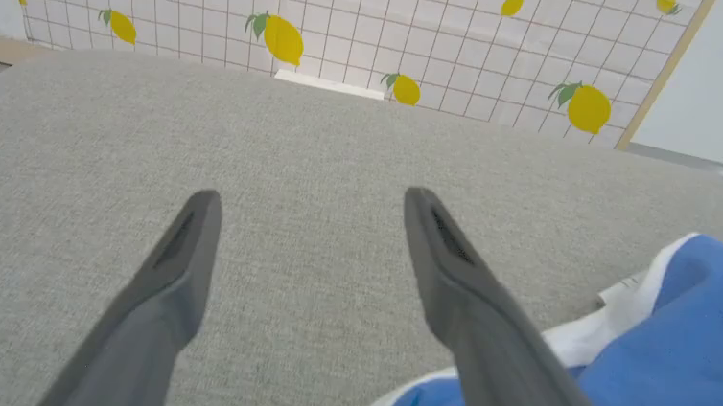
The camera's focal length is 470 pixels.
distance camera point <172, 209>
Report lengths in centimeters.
24.0
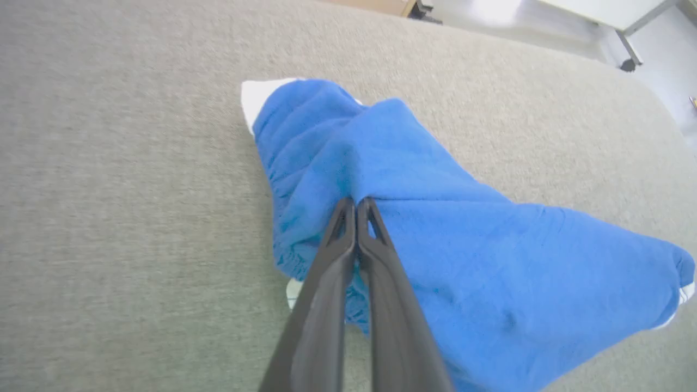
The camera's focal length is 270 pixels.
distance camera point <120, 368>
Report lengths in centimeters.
11.1
